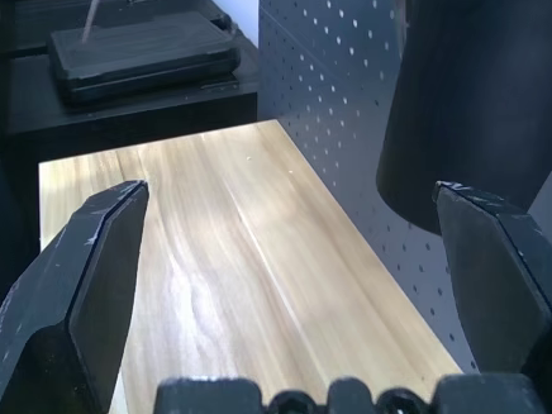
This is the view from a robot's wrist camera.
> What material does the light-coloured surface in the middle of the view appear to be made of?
Pale, wood-grained board
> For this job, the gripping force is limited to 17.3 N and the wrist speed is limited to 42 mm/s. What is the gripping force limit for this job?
The gripping force is limited to 17.3 N.
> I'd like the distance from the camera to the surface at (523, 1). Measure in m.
around 0.139 m
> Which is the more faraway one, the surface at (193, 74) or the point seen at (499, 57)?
the surface at (193, 74)
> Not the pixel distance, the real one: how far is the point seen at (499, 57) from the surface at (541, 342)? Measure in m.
around 0.099 m
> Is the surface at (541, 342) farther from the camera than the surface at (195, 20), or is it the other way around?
the surface at (195, 20)
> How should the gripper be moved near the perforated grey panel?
Slowly, avoiding contact with the panel
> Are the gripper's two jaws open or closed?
The gripper's two jaws are open, with a wide gap between them.
